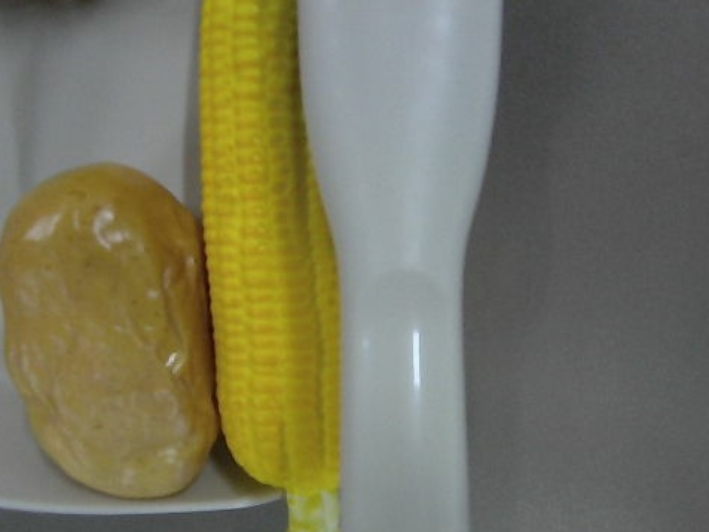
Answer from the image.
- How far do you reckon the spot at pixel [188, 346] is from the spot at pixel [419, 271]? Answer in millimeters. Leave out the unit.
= 88
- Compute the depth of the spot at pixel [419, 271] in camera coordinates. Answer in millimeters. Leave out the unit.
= 116
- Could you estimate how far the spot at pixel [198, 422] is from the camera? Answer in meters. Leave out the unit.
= 0.186
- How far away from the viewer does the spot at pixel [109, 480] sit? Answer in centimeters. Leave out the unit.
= 18.8
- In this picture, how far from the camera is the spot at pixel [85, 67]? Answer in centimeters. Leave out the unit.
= 21.7
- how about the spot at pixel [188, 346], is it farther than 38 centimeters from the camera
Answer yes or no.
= no
